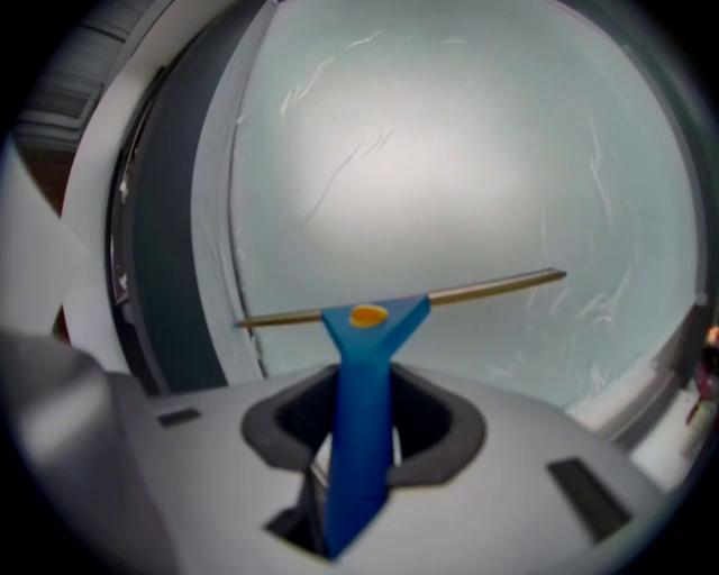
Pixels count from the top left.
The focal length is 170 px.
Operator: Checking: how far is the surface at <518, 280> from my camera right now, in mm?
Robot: Estimated at 123 mm.
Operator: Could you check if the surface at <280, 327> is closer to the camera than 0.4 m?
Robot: yep
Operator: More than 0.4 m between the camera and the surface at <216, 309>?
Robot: nope
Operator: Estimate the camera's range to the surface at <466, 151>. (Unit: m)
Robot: Roughly 0.117 m from the viewpoint.
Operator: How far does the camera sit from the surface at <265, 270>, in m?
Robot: Depth: 0.180 m.
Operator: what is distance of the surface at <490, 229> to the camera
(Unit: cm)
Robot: I'd say 12.5 cm.
